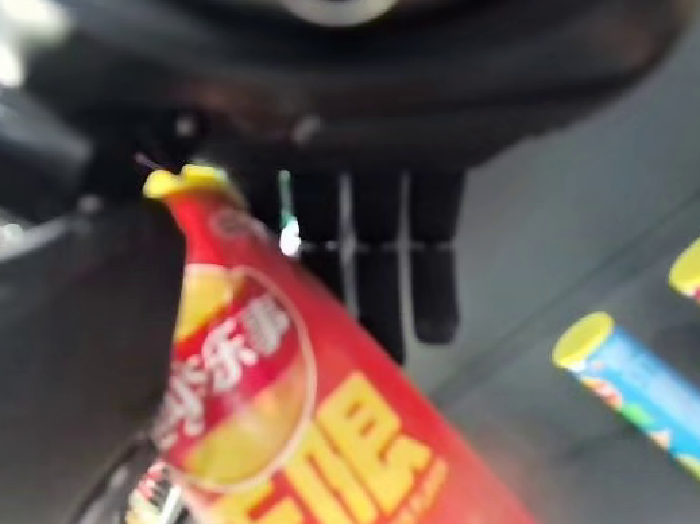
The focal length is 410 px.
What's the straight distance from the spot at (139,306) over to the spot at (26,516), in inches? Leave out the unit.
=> 1.4
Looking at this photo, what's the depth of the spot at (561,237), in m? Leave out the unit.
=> 0.485
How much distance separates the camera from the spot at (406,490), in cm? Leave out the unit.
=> 8.3
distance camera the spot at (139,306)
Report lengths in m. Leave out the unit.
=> 0.067
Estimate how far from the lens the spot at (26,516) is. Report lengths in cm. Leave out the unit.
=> 6.3
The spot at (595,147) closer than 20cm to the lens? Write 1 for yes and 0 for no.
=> 0
